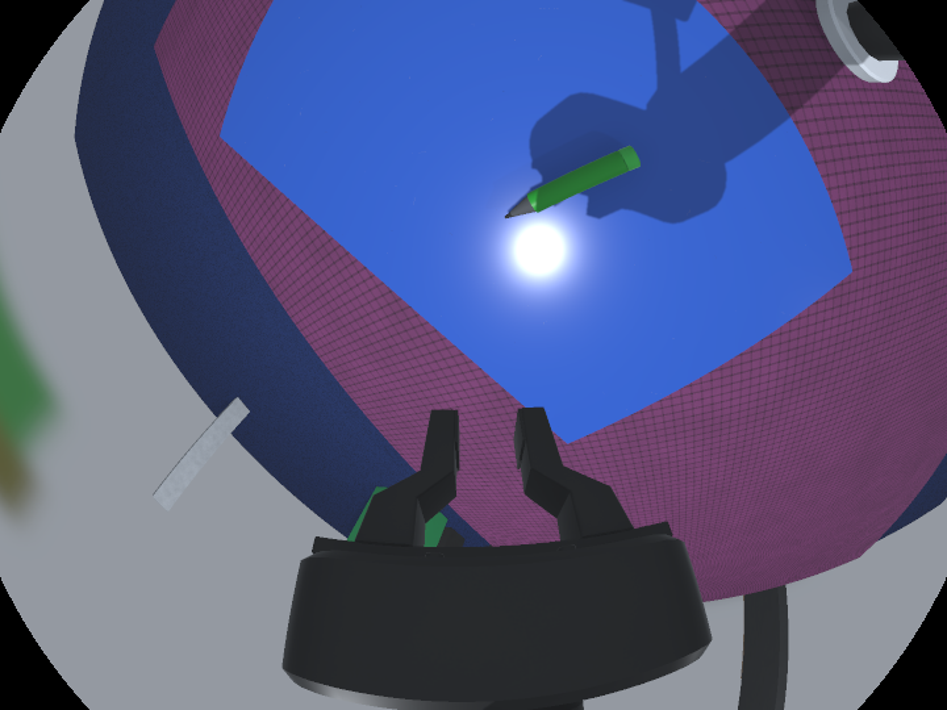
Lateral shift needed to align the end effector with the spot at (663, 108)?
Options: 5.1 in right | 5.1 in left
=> 5.1 in right
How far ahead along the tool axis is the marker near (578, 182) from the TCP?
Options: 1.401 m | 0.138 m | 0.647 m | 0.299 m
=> 0.138 m
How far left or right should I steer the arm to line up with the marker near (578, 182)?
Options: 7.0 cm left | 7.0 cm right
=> 7.0 cm right
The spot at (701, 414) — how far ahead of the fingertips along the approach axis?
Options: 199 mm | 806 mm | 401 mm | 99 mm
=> 99 mm
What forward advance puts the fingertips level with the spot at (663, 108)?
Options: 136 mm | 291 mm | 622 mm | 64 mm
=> 136 mm
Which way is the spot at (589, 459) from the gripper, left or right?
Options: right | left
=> right
